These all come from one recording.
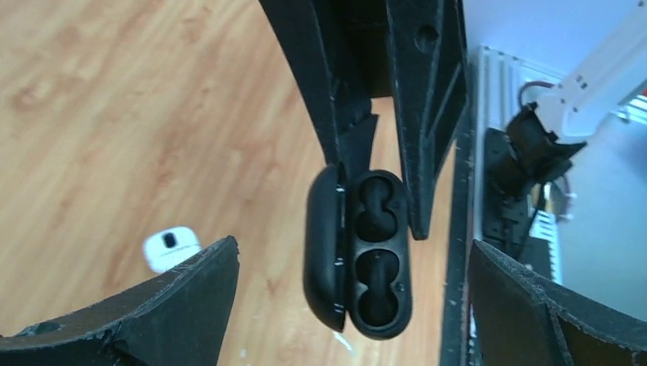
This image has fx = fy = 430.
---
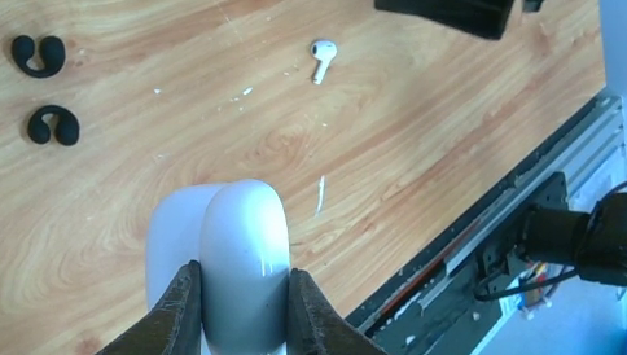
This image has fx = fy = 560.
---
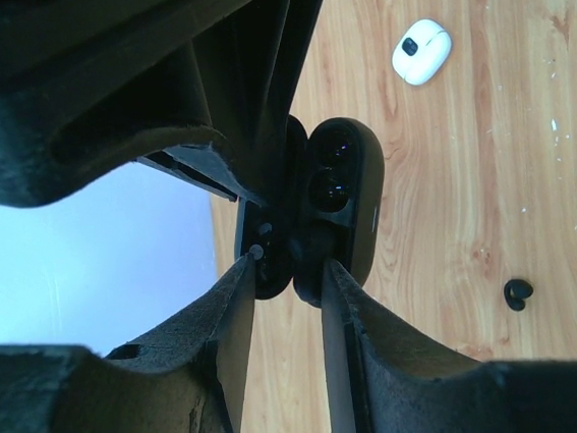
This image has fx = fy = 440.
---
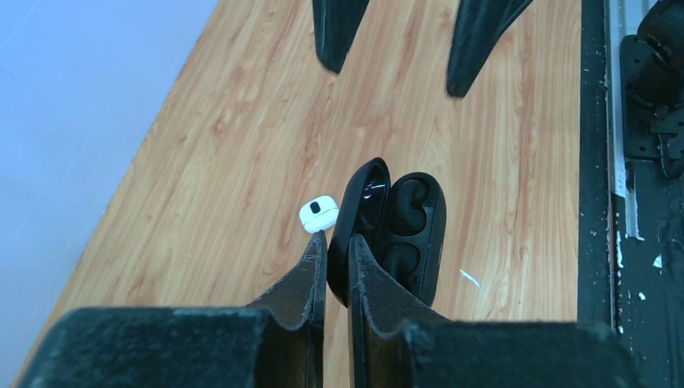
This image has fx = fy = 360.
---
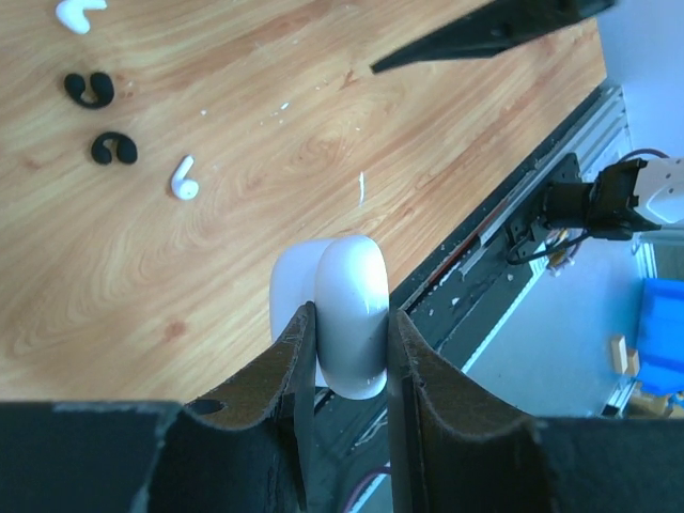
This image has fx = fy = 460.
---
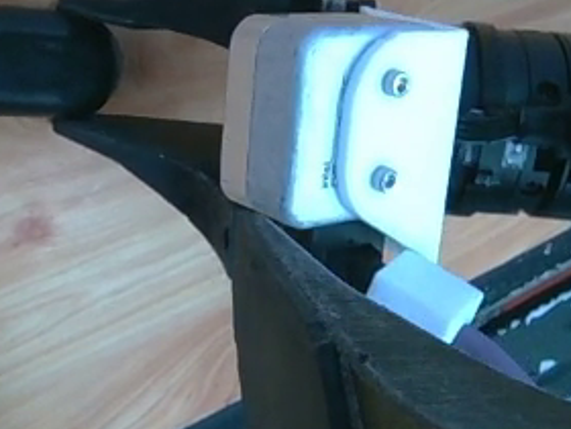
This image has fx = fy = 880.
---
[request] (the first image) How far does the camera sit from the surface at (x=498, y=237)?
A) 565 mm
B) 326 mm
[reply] A)
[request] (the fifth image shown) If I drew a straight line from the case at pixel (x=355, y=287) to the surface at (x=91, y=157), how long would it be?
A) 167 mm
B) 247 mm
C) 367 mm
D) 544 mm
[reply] B)
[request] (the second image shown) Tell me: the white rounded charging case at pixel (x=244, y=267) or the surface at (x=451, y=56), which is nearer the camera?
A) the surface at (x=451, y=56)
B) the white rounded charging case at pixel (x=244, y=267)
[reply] B)
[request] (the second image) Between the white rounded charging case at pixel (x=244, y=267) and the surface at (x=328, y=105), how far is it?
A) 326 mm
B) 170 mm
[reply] A)
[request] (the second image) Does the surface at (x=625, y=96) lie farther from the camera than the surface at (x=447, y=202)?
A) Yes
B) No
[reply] A)
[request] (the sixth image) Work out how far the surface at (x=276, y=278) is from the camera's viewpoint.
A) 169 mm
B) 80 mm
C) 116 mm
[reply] C)
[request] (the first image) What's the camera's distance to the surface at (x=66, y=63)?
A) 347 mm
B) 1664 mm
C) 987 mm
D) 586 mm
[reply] D)
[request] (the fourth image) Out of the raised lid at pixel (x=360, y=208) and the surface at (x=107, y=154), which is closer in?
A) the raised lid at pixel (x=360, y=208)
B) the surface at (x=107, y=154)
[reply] A)
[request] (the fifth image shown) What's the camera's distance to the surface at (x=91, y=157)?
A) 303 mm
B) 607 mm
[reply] A)
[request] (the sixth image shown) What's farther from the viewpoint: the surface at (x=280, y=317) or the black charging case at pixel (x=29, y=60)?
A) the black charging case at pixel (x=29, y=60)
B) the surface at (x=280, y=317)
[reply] A)
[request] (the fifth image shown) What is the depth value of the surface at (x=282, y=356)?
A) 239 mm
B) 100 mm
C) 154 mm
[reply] B)
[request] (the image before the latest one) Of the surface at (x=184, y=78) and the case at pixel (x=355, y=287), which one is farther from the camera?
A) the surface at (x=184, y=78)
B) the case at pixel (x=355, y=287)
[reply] A)
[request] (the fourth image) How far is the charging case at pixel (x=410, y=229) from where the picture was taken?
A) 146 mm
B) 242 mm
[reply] A)
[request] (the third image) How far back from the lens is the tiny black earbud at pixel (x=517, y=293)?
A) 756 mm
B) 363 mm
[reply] B)
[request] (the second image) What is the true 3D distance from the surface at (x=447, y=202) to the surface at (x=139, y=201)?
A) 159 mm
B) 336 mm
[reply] B)
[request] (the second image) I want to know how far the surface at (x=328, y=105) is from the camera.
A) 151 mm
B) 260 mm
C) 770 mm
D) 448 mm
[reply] D)
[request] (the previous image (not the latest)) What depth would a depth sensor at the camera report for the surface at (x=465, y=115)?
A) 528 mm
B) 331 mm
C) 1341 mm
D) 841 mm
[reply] A)
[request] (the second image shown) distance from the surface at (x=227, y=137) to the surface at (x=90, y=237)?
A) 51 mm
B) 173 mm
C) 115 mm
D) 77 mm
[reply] C)
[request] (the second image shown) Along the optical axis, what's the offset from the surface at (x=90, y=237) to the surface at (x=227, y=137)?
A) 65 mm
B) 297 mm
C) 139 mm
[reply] A)
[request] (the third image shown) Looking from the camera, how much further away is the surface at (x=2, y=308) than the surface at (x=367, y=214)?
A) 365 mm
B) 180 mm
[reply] A)
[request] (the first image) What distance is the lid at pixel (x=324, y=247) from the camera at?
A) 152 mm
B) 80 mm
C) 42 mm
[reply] A)
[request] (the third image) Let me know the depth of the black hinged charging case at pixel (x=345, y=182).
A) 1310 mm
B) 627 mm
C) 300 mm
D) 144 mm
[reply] D)
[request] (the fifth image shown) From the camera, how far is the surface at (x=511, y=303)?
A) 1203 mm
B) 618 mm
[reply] B)
